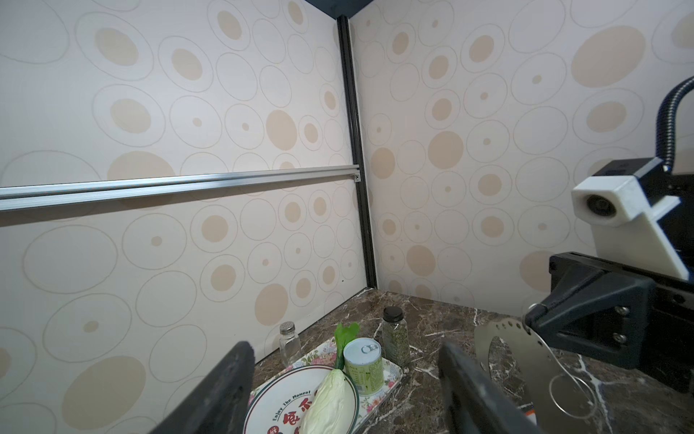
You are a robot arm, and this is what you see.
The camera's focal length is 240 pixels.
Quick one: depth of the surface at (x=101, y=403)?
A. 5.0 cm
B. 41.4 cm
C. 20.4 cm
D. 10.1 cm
B
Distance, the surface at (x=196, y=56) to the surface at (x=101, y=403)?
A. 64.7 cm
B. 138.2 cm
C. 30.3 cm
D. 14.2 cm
A
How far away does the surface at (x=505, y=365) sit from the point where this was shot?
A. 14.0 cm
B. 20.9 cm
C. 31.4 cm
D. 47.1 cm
D
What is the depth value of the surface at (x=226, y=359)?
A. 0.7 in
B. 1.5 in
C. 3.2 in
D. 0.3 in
C
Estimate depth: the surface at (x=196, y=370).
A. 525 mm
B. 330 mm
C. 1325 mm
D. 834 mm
A
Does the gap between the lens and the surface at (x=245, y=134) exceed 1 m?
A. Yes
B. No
B
